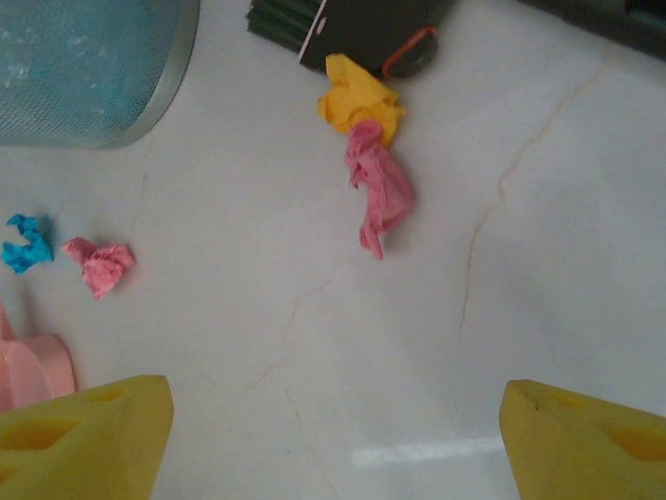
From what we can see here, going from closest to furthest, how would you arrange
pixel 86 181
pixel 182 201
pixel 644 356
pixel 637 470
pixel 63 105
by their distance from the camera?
1. pixel 637 470
2. pixel 644 356
3. pixel 63 105
4. pixel 182 201
5. pixel 86 181

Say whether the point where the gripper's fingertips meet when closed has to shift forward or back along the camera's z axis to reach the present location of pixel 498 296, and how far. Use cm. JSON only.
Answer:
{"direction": "forward", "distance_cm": 11.1}

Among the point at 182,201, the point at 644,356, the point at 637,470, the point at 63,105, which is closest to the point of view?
the point at 637,470

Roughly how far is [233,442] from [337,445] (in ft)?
0.298

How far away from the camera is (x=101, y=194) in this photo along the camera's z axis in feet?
1.150

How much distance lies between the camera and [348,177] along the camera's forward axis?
238 mm

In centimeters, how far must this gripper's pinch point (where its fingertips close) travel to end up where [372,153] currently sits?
14.0

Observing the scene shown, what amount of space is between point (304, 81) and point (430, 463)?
235 millimetres

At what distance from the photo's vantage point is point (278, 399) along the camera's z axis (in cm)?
28.0

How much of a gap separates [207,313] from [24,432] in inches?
9.34

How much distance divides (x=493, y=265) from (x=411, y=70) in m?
0.106

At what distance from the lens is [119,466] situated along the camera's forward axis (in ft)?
0.240

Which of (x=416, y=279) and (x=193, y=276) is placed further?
(x=193, y=276)

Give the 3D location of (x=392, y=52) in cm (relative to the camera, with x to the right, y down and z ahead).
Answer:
(3.1, -9.8, 20.1)

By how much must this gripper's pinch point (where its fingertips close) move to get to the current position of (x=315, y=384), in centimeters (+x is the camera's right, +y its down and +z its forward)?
(-1.1, 5.3, 17.0)

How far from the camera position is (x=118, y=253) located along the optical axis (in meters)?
0.329

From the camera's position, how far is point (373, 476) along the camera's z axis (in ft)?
0.821

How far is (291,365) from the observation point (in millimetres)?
271

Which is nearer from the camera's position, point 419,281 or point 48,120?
point 419,281

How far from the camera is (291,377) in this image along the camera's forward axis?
272 millimetres

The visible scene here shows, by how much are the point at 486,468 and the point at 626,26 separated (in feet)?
0.701

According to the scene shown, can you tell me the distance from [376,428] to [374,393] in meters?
0.022

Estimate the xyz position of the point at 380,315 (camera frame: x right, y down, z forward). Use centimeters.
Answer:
(2.9, 3.8, 23.7)

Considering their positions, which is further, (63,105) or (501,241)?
(63,105)

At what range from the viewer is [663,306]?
17.4 cm

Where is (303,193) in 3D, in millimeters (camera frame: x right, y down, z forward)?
(-17, -35, 254)

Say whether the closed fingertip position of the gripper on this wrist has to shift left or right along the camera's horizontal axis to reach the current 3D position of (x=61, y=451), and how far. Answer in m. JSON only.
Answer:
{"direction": "left", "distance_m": 0.042}
